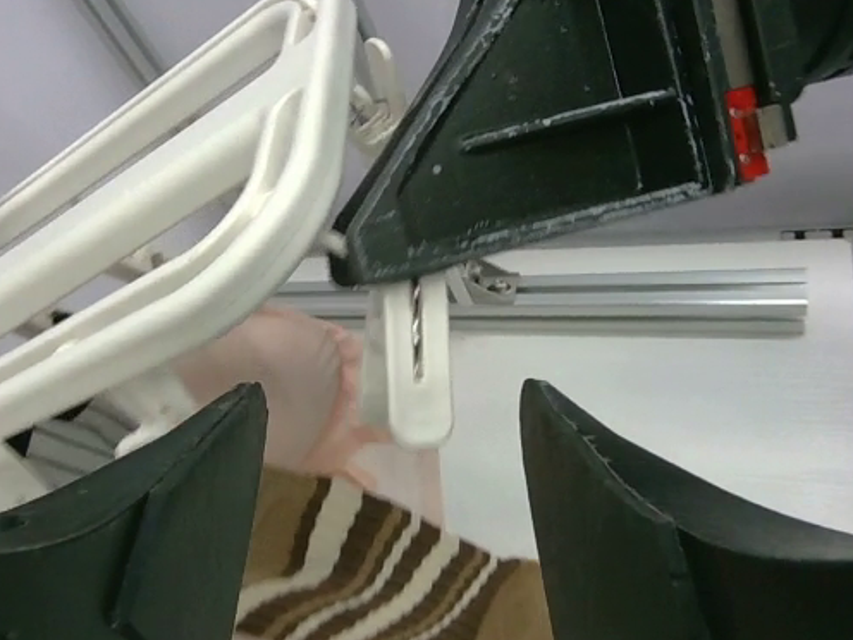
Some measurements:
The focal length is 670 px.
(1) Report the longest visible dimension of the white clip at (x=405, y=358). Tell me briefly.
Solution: That's around 0.035 metres.
